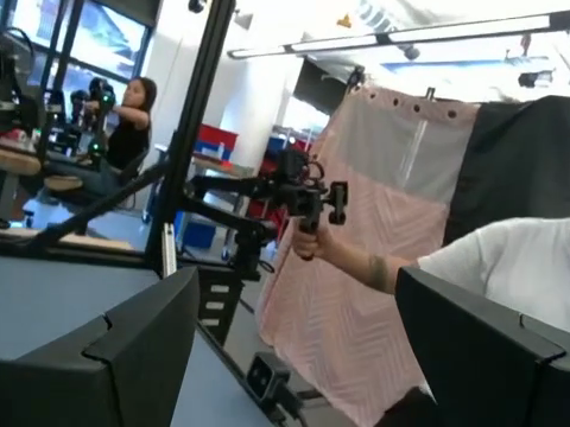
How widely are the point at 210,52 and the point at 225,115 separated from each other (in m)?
4.177

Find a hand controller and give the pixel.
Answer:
(312,203)

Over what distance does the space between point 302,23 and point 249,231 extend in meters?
3.792

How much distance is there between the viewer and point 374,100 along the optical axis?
258.5 cm

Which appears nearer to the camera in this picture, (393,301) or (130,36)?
(393,301)

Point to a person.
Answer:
[544, 273]

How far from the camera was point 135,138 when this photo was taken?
2376mm

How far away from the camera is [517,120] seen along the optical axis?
6.299ft

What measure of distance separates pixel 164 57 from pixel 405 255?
10.134 ft

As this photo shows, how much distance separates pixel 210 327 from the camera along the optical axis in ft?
3.013

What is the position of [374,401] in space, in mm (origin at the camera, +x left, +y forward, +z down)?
(-498, 2164, 1056)

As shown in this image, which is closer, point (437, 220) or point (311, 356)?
point (437, 220)

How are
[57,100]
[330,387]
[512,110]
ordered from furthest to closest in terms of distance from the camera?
[330,387]
[512,110]
[57,100]

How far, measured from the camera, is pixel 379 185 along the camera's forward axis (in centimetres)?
244.1

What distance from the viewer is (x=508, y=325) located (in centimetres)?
7.1

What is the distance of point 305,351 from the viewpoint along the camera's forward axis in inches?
101.66

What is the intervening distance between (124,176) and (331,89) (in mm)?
3527

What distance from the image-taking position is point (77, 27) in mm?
3540

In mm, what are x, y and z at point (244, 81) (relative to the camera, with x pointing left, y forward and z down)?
(522, 4804, -1657)
